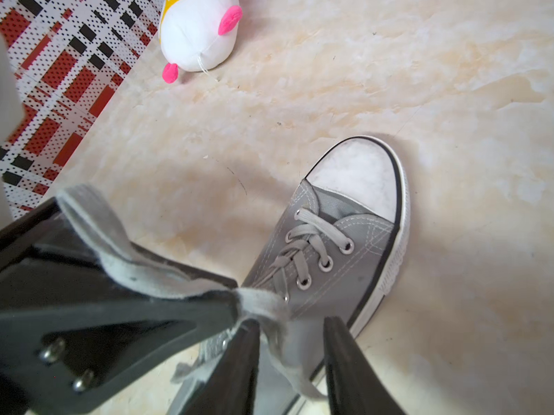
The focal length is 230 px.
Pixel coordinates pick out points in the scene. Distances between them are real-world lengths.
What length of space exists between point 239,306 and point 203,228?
15.8cm

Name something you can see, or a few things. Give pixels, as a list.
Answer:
- lace [115,248]

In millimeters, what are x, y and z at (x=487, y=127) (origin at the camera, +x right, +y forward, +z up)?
(159, 168, 57)

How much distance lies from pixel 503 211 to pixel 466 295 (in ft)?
0.191

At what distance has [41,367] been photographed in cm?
8.6

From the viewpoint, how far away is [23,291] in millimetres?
79

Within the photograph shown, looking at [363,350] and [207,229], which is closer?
[363,350]

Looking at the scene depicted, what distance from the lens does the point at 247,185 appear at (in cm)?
24.4

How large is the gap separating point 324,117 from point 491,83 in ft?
0.449

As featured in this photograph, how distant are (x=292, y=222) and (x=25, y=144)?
55.7 centimetres

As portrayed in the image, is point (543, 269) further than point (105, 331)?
Yes

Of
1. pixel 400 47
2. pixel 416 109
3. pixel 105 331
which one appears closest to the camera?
pixel 105 331

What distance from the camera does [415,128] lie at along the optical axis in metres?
0.191

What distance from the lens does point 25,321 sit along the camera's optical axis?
7.6 centimetres

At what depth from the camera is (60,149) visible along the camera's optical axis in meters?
0.481

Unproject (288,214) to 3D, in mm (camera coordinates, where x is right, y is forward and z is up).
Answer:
(9, 172, -5)

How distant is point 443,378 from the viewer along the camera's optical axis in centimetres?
13.2

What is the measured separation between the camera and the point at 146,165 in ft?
1.089
